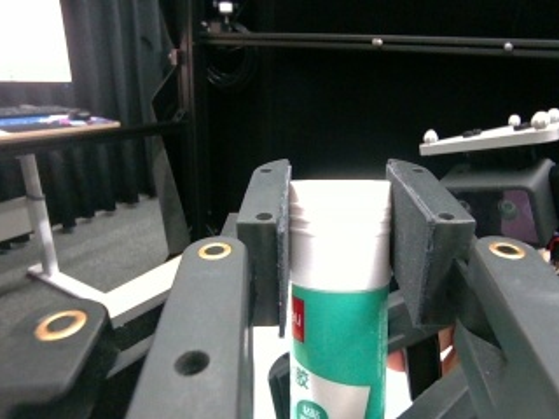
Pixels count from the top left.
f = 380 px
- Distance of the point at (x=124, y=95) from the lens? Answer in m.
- The camera is separated from the point at (x=124, y=95) by 2.343 metres.
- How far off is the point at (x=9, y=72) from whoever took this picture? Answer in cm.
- Measured from the camera, the point at (x=9, y=72) is 148.7 centimetres away.
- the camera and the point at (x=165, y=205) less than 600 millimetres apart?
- no
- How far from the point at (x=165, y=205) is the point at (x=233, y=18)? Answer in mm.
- The estimated distance from the point at (x=165, y=205) to the point at (x=233, y=18) is 715 millimetres.
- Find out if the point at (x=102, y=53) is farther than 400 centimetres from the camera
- no
